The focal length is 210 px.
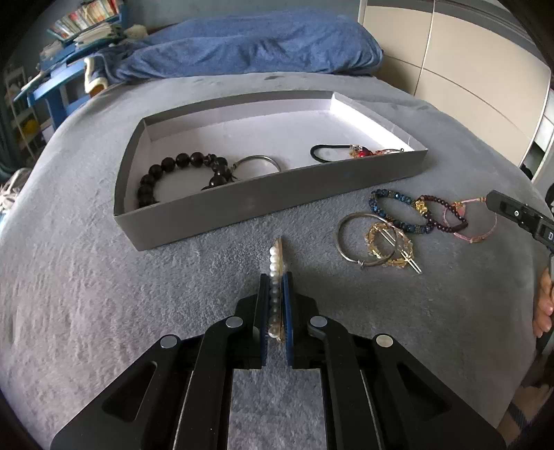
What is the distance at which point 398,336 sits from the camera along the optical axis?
0.10 m

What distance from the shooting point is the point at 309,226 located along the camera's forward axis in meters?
0.15

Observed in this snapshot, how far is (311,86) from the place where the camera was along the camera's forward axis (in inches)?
18.58

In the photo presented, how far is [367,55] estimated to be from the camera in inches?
26.15

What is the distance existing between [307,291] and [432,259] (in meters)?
0.10

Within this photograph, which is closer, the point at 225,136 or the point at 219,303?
the point at 219,303

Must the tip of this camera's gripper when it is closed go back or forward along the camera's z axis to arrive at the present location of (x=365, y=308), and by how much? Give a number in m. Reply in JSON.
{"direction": "back", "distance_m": 0.022}

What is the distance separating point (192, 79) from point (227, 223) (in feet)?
2.20

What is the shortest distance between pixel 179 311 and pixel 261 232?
73 millimetres

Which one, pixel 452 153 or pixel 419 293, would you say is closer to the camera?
pixel 419 293

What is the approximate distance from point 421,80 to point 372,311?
1.65 m

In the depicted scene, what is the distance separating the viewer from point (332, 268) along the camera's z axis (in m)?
0.13

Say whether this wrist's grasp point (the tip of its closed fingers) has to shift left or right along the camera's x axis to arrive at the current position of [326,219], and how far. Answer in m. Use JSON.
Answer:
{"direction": "right", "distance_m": 0.036}

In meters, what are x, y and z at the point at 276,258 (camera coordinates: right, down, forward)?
(0.000, 0.017, 0.126)

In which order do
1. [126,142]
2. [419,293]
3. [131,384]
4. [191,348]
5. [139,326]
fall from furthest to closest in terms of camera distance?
[126,142]
[419,293]
[139,326]
[191,348]
[131,384]

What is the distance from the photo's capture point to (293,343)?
70 mm

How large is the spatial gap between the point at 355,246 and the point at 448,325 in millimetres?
89

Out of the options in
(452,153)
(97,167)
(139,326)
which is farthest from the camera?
(452,153)

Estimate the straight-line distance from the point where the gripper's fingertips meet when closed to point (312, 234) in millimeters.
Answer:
41

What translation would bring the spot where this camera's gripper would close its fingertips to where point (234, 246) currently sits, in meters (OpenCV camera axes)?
(-0.026, -0.023, 0.003)

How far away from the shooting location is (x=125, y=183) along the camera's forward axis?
0.422ft

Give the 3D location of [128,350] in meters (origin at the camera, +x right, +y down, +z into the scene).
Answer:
(-0.082, 0.067, 0.082)

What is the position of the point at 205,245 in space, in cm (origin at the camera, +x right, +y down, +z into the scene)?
(-4.6, 1.1, 13.2)

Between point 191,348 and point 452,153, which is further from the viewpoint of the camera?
point 452,153

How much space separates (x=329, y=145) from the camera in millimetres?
220

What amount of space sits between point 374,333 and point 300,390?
50 mm

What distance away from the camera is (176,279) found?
0.378 feet
